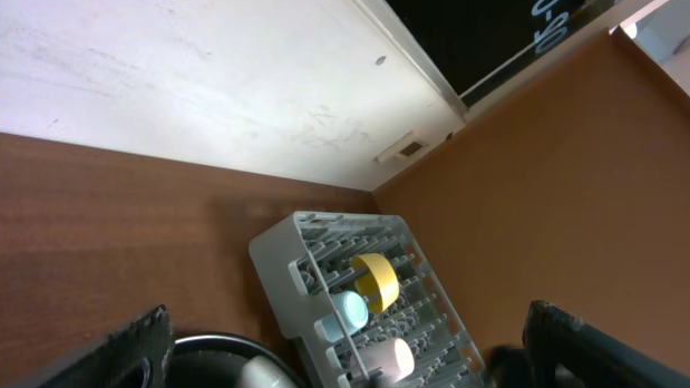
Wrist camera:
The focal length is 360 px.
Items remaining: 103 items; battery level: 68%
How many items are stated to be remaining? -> 103 items
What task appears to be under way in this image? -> Placing cups in a rack
Depth reading at the spot at x=674, y=156 (inches)? Answer in JSON. -> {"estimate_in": 31.6}
Going by depth from the camera, is the rack at x=285, y=251 the nearer one relative to the spot at x=376, y=279? Answer in JSON. -> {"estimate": true}
Please tell me the depth of the spot at x=386, y=151 as seen from the camera. Measure in inches. Answer in JSON. -> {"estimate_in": 37.2}
What depth would a depth sensor at the camera report for the spot at x=401, y=65 (inches)? Answer in JSON. -> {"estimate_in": 25.2}
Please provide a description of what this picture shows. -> A tilted view past two dark gripper fingers shows a grey rack holding yellow, light blue and pink cups on a brown wooden surface, beside a black round container with a pale object in it.
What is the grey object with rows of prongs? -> A dish rack
